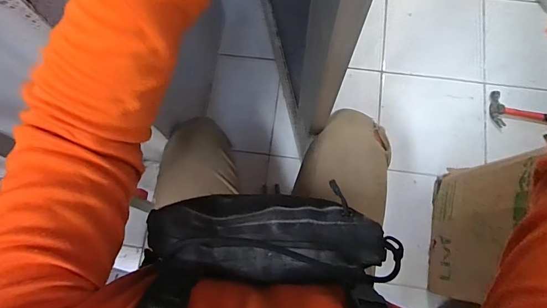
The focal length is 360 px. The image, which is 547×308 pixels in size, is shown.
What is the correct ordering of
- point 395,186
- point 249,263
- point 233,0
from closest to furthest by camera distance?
point 249,263, point 395,186, point 233,0

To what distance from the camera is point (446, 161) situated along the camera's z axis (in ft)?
3.297

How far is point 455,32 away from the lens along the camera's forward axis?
106.8 cm

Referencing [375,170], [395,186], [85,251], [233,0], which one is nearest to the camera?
[85,251]

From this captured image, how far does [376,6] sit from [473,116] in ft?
1.447

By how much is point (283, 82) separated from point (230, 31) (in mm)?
235

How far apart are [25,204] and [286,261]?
0.221 m

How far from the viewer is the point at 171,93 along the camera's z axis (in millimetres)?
899

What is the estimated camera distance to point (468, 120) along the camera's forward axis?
103.5cm

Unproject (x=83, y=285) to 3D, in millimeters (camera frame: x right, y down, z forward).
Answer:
(-128, 89, 241)

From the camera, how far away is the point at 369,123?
2.253 ft

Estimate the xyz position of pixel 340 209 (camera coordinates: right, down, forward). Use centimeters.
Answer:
(6.9, 5.8, 37.1)

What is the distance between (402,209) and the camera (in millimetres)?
976

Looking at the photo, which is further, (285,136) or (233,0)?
(233,0)

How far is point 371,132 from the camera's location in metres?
0.675

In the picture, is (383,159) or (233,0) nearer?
(383,159)

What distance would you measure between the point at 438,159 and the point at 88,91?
0.974 meters

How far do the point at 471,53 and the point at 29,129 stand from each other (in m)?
1.130

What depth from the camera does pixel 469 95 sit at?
3.451 feet

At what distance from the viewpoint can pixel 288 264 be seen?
34.8 cm

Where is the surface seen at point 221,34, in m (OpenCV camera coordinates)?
(-0.160, -0.366, 1.093)

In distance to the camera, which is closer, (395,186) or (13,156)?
(13,156)

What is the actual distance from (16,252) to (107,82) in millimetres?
126
